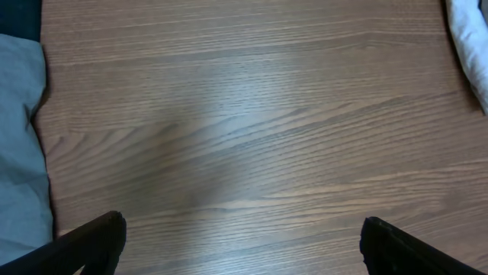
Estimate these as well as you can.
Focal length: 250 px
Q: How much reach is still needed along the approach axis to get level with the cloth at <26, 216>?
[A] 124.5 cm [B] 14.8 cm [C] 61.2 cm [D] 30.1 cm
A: B
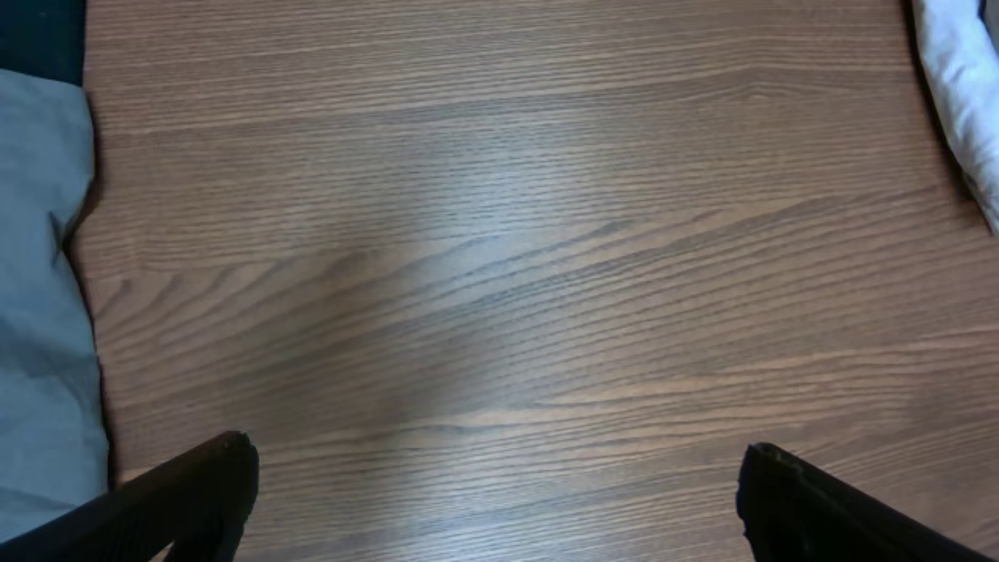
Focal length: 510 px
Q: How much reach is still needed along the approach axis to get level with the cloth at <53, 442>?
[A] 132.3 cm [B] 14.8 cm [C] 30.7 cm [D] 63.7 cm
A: B
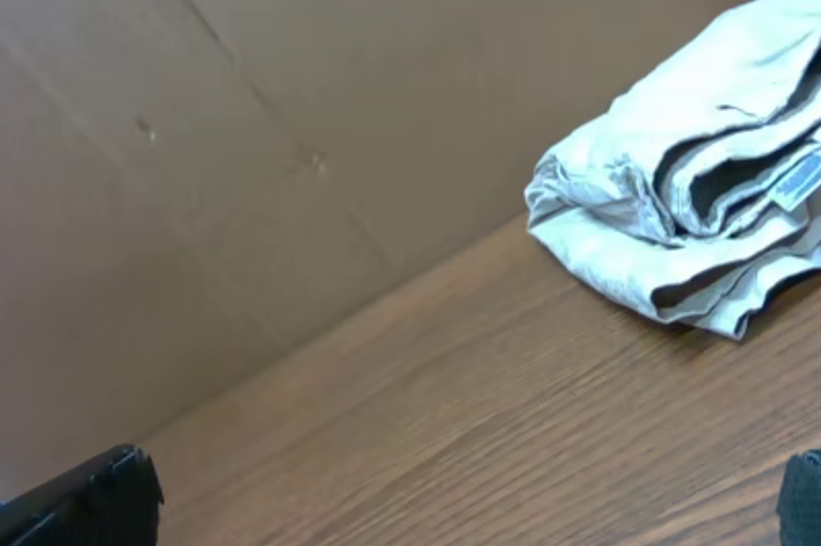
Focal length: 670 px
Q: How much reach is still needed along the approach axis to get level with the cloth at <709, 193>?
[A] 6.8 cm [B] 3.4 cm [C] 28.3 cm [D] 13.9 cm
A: C
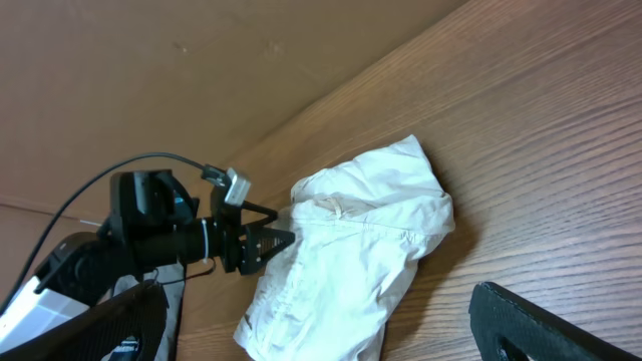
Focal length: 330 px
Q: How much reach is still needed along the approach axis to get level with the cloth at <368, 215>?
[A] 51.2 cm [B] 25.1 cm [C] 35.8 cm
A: B
